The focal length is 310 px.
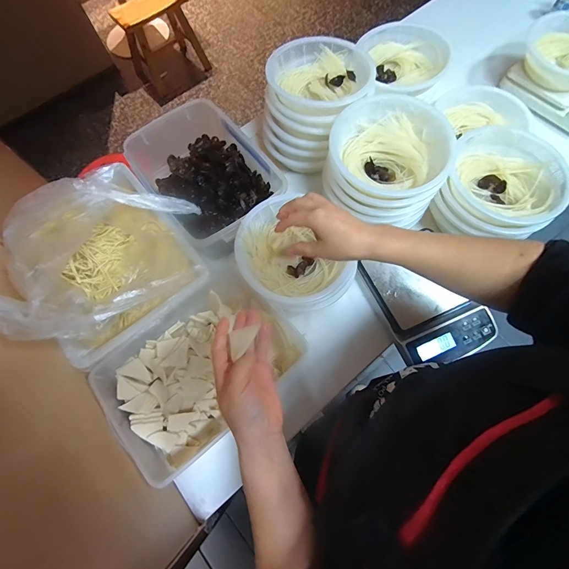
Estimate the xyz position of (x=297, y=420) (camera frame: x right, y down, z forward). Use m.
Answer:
(0.021, 0.209, 0.481)

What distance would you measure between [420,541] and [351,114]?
538 millimetres

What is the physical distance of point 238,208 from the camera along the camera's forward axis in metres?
0.601

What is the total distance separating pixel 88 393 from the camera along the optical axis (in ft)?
1.425

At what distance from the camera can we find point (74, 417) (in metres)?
0.380

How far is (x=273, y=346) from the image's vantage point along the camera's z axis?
1.638ft

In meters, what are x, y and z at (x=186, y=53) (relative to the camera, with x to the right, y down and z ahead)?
(-0.637, -1.509, 2.041)

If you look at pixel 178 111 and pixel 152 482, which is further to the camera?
pixel 178 111

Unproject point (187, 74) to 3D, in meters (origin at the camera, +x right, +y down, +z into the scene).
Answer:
(-0.643, -1.402, 2.086)

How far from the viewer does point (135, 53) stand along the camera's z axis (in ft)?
6.080

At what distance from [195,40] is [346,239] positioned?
216.1 cm

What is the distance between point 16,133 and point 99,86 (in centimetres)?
61.6

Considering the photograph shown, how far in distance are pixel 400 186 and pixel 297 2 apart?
7.954 feet

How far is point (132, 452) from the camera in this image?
41.5 cm

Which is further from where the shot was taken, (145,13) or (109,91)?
(109,91)

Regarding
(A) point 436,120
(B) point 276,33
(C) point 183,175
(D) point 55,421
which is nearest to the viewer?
(D) point 55,421

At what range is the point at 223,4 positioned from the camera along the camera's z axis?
216.0cm

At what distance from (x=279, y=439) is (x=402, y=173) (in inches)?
17.07

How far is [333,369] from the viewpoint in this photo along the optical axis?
530 mm

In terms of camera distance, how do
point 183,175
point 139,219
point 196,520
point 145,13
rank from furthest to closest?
point 145,13, point 183,175, point 139,219, point 196,520

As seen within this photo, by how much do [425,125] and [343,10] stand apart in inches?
88.47

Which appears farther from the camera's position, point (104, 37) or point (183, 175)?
point (104, 37)

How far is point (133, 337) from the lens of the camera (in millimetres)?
462
